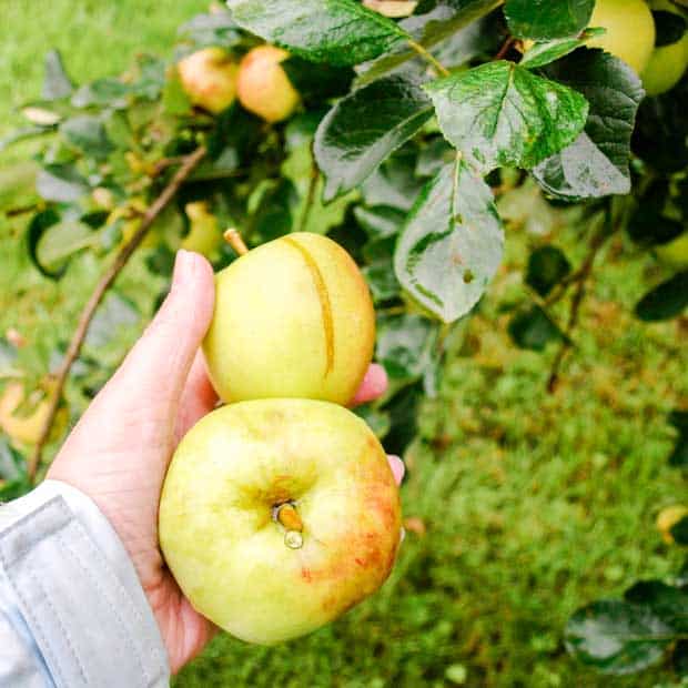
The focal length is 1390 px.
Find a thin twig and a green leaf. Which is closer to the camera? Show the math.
Thin twig: pixel (100, 293), depth ≈ 70.9 cm
Green leaf: pixel (451, 243), depth ≈ 49.5 cm
Compare the depths: 49.5 < 70.9
Closer: green leaf
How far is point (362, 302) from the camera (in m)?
0.574
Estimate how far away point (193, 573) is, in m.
0.519
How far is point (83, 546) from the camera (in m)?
0.547
